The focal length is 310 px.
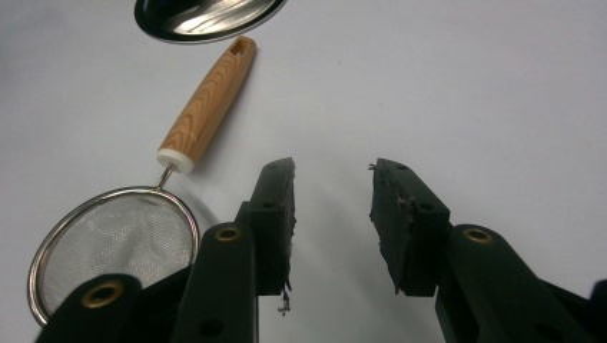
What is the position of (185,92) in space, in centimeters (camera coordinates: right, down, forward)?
(-8.6, -5.8, 22.7)

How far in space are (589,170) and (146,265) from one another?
0.241 metres

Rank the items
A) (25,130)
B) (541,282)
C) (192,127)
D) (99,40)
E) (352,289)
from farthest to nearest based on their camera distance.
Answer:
(99,40), (25,130), (192,127), (352,289), (541,282)

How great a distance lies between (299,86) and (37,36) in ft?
0.847

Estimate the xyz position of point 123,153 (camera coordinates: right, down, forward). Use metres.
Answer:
(-0.118, -0.011, 0.203)

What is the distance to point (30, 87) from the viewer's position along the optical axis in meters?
0.247

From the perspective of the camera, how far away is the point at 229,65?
20.9cm

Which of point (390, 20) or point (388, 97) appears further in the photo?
point (390, 20)

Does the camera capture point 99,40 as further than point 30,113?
Yes

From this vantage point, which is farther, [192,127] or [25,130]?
[25,130]

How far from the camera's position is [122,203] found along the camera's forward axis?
16.1cm

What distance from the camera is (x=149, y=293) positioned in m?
0.063

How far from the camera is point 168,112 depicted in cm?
21.8

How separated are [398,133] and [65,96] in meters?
0.249

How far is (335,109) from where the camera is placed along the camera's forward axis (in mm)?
205

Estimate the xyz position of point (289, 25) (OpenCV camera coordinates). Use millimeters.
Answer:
(-11, -121, 256)

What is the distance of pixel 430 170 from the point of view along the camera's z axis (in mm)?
175

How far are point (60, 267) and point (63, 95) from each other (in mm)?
160

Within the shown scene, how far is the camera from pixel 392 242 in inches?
3.32

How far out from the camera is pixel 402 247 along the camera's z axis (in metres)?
0.076

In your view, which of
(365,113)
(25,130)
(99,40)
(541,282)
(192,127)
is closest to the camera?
(541,282)

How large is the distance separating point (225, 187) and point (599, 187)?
0.659 feet

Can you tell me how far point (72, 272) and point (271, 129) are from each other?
12.8 cm
